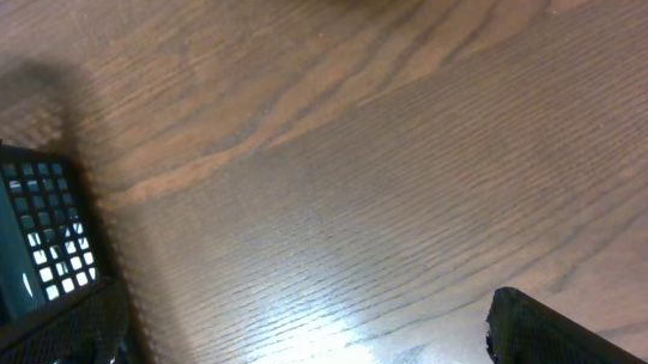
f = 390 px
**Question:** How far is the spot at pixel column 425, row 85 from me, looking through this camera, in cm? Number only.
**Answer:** 28.2

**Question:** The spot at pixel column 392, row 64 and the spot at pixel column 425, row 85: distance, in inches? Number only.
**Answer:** 1.1

